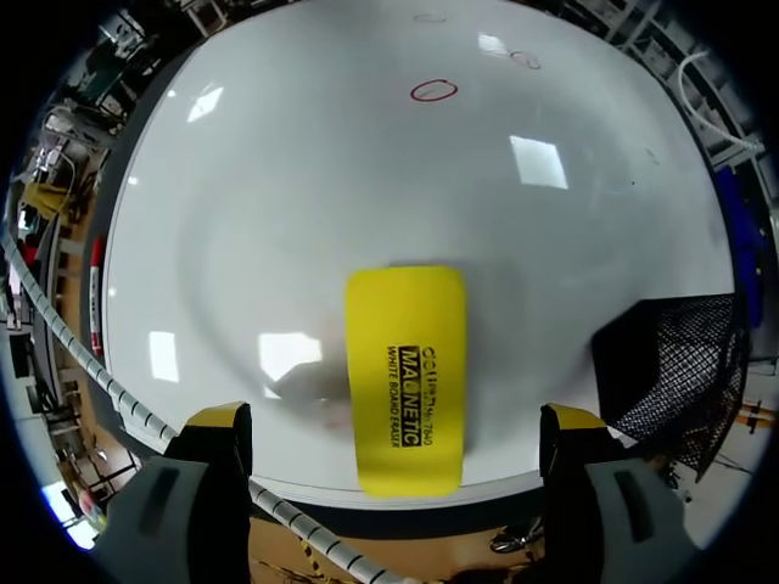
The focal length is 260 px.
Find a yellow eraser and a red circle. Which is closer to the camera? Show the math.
Yellow eraser: pixel (404, 310), depth: about 10.2 cm
Red circle: pixel (418, 97), depth: about 13.7 cm
Compare the depths: 10.2 < 13.7
Closer: yellow eraser
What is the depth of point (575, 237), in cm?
12.9
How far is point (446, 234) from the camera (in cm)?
13.1
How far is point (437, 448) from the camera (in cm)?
9.8
